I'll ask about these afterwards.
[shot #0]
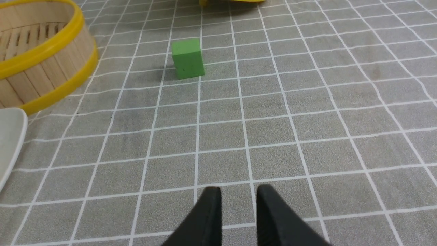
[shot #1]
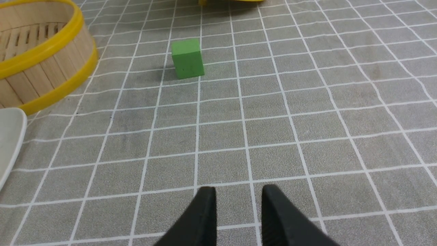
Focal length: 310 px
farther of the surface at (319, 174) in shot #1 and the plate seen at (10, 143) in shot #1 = the plate seen at (10, 143) in shot #1
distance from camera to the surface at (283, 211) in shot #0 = 9 centimetres
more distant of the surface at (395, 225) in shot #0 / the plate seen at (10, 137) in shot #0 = the plate seen at (10, 137) in shot #0
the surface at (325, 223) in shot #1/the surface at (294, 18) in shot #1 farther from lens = the surface at (294, 18) in shot #1
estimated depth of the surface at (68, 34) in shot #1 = 39 centimetres
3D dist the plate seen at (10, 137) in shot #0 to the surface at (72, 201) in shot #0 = 12 centimetres
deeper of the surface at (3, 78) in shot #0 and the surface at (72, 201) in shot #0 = the surface at (3, 78) in shot #0
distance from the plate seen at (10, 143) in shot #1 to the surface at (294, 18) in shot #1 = 42 centimetres
